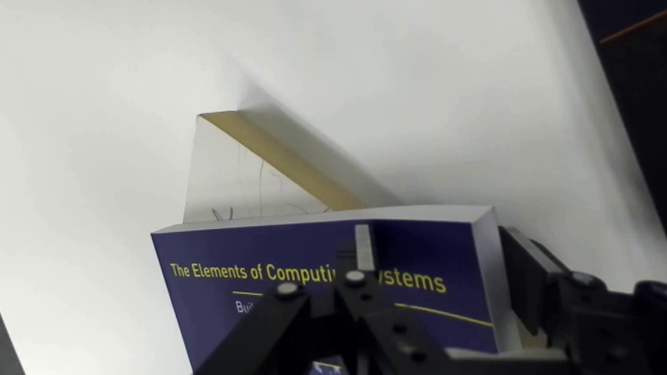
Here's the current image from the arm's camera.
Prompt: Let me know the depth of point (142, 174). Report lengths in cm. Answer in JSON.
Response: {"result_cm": 33.2}

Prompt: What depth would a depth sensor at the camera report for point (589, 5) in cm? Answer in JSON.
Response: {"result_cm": 12.9}

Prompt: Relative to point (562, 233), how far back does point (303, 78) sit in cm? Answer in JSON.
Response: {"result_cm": 6.0}

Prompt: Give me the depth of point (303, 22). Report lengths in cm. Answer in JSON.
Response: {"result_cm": 20.7}

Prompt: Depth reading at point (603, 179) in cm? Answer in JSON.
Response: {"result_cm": 14.3}

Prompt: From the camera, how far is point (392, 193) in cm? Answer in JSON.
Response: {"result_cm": 19.7}

